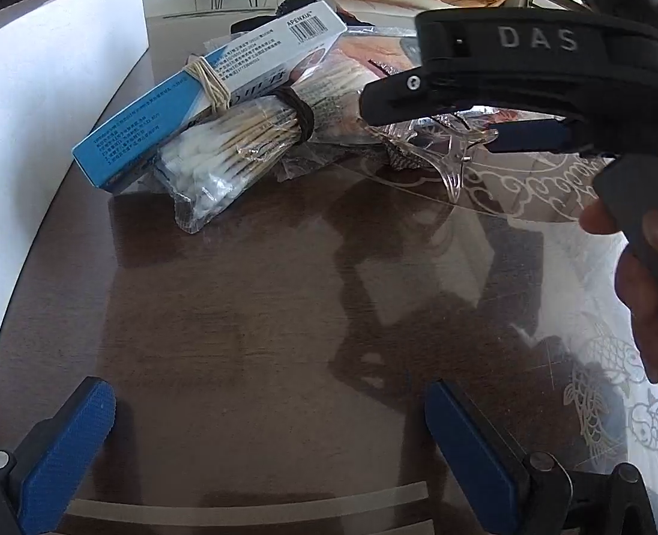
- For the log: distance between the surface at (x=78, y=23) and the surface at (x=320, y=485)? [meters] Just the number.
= 0.279
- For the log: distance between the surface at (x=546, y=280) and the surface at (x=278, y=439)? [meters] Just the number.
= 0.145
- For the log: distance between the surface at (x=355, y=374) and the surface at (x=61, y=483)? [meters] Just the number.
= 0.095
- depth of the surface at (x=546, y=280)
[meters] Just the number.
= 0.163
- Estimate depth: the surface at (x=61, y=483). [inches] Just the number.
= 2.3
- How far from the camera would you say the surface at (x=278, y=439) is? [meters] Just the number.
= 0.105
